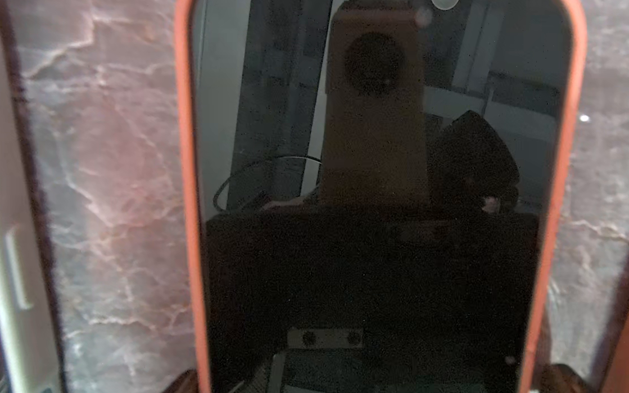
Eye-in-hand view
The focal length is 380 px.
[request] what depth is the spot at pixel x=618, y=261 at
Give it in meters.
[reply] About 0.082 m
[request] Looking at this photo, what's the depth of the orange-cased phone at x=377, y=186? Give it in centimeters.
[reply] About 7.8 cm
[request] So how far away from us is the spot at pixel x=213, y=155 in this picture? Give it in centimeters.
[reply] About 8.2 cm
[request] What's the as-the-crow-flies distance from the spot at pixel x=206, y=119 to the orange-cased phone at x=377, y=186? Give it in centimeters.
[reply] About 3.7 cm
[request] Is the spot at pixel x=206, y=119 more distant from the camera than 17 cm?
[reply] No
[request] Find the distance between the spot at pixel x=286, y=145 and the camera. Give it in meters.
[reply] About 0.079 m
